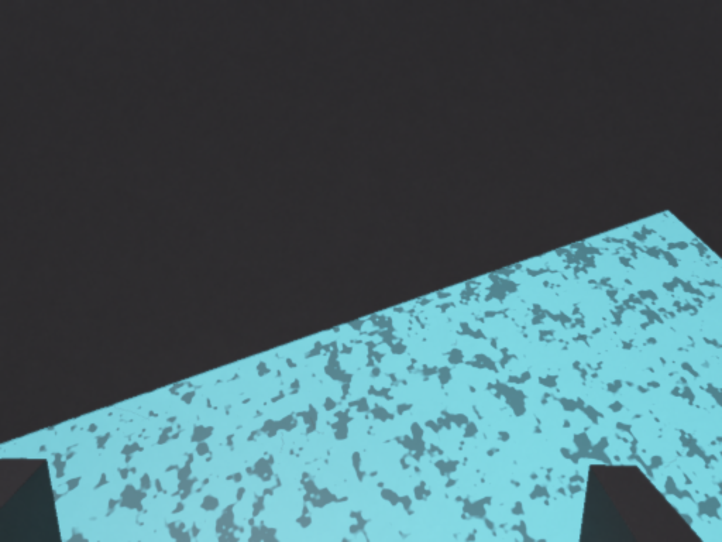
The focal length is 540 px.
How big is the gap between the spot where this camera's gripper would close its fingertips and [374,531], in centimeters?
10.7

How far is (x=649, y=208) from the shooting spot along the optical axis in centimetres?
120.9

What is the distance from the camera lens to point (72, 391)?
0.940m

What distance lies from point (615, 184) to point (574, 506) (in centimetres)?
120.6

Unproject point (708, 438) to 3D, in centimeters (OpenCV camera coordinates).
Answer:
(14.2, 6.8, 22.2)

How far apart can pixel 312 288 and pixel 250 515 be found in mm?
875

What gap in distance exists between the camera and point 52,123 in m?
1.424

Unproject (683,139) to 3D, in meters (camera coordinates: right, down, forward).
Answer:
(0.809, -0.331, 1.361)

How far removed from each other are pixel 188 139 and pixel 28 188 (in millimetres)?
382

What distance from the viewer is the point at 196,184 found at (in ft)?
4.171

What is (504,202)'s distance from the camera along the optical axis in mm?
1224

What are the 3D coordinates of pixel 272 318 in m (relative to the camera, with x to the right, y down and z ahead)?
(-0.168, 0.090, 1.033)

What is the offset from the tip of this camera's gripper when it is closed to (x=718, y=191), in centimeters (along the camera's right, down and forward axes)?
(82.7, -22.9, 113.4)

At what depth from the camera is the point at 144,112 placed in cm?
145.2

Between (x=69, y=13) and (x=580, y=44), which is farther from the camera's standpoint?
(x=69, y=13)

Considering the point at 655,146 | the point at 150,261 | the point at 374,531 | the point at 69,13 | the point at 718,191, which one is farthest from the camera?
the point at 69,13

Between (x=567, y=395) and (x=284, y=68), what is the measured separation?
1.526 m

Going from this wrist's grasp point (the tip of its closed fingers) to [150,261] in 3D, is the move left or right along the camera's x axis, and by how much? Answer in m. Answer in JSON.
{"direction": "left", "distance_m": 0.428}

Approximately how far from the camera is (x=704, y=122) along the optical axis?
4.606ft

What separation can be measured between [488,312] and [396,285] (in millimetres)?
817

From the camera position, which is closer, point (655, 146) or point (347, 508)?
point (347, 508)

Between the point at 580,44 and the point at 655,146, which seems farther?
the point at 580,44

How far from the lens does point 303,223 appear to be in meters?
1.188

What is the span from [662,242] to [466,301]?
0.116 meters

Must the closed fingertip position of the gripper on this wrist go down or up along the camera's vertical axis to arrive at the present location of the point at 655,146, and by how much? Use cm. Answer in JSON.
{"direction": "up", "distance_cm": 35.6}

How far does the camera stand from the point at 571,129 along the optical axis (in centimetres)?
139.0

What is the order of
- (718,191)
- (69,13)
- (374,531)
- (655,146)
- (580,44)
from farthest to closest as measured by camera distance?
(69,13), (580,44), (655,146), (718,191), (374,531)
